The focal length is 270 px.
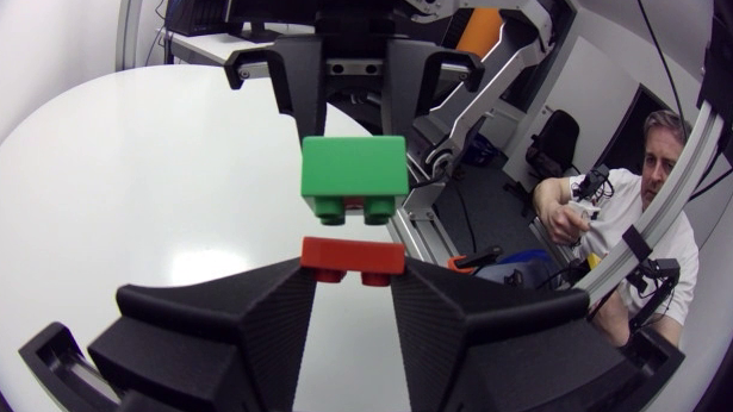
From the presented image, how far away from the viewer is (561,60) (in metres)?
2.38

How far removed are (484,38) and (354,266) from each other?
2.29 m

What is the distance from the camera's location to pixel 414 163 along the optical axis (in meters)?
0.40

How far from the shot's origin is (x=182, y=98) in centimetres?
48.0

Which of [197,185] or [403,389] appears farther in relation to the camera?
[197,185]

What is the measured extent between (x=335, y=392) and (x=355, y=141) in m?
0.26

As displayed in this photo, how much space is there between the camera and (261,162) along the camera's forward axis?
0.43 m

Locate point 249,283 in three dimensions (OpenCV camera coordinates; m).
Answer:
(-0.030, 0.021, 0.064)

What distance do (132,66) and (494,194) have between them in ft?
8.69

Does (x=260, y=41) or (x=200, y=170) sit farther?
(x=260, y=41)

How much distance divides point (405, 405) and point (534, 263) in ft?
2.32

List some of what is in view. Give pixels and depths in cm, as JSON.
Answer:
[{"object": "green brick", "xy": [354, 174], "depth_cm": 7.9}, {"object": "red brick", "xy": [353, 253], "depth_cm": 9.4}]

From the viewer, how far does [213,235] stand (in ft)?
0.99

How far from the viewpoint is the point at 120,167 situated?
0.29 m

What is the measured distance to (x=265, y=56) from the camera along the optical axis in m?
0.14

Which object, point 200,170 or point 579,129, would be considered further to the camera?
point 579,129

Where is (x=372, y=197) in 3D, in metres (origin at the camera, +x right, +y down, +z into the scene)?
(0.002, -0.003, 0.081)

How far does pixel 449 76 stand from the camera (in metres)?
0.15
